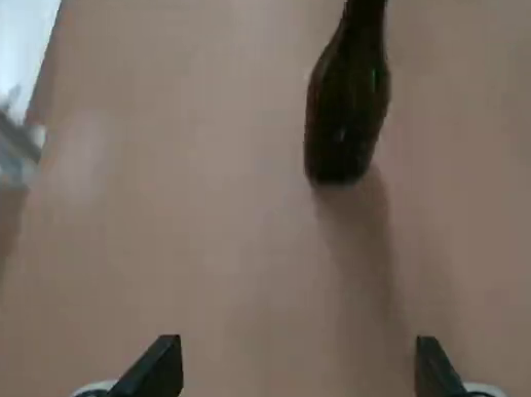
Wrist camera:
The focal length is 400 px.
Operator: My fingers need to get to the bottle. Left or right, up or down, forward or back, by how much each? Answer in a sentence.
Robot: For the jaws to reach the bottle, they need to travel 29 mm right, 143 mm up and 235 mm forward.
